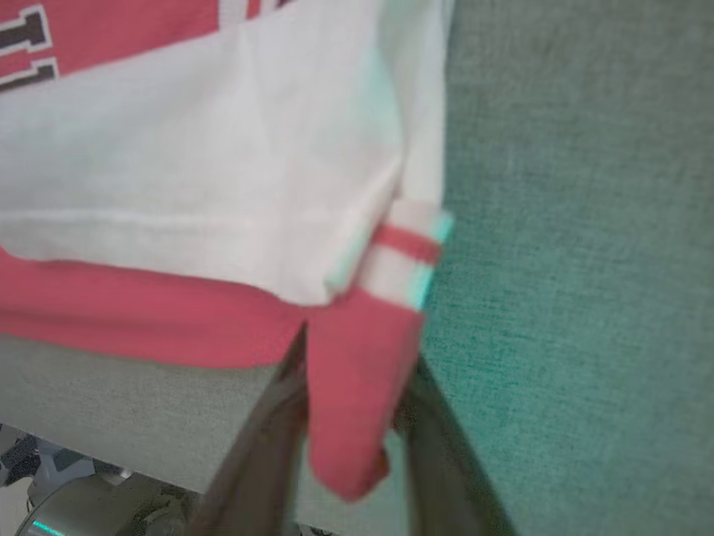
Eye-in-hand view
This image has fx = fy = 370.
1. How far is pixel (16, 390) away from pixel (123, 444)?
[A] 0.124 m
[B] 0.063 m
[B]
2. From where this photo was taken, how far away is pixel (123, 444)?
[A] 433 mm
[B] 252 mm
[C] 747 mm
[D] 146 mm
[D]
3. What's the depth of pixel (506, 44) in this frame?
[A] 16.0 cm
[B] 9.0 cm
[B]
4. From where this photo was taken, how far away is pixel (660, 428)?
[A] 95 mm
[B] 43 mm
[A]
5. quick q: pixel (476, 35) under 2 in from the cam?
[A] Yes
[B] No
[B]
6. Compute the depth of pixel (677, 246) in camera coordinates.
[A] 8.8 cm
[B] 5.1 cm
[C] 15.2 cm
[A]
